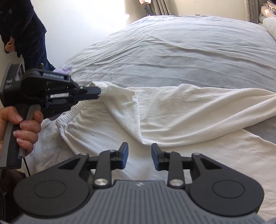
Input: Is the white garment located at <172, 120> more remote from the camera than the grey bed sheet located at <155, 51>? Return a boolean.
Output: false
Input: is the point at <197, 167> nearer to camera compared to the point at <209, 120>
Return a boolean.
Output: true
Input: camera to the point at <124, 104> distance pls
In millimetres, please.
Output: 244
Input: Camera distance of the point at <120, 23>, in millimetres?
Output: 1727
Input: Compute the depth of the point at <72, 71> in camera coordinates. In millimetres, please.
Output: 576
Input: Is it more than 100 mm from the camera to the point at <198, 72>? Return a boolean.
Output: true
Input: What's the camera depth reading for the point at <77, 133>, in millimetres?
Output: 244
